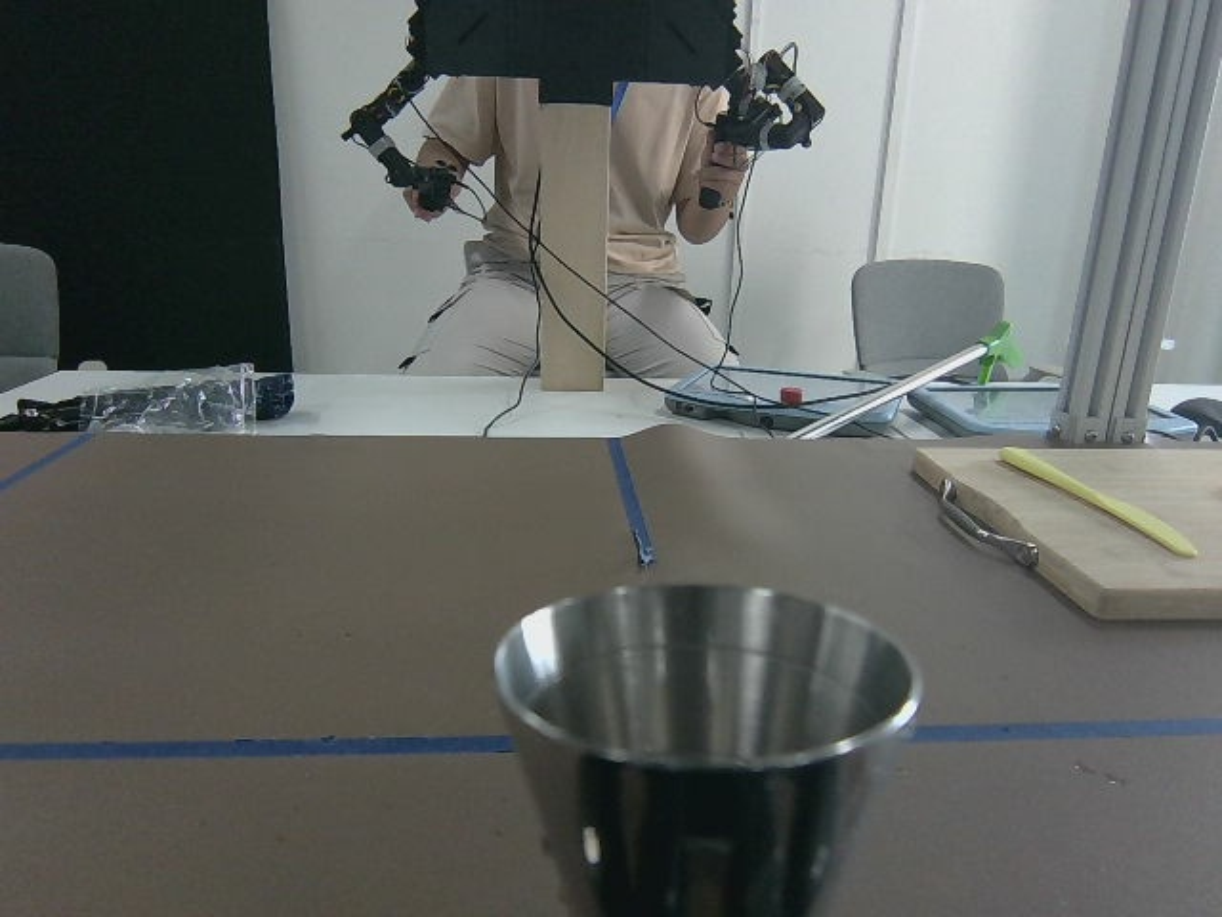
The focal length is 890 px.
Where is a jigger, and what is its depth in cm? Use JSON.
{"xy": [707, 793], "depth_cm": 18.1}
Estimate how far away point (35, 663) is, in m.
0.370
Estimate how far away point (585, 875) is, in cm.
19.9
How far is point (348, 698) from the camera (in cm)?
35.1
